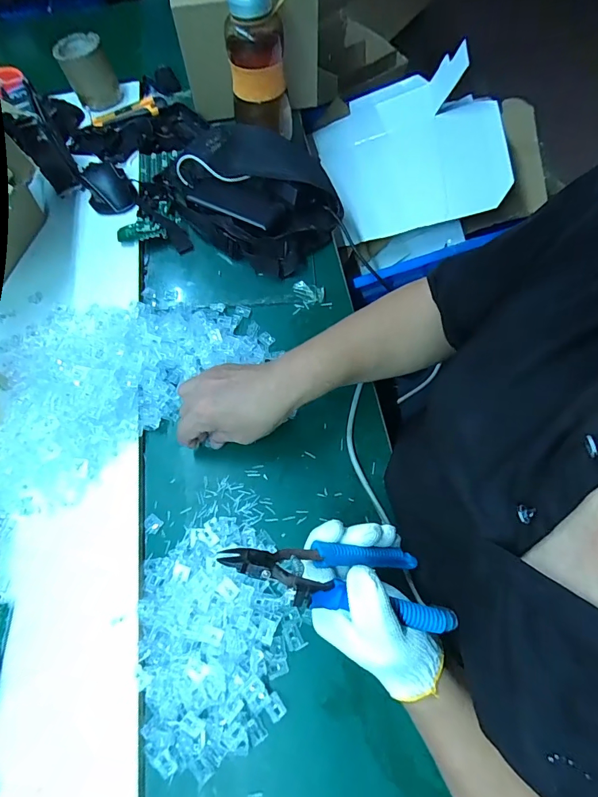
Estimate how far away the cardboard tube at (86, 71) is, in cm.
72.7
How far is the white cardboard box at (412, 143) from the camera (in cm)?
78.9
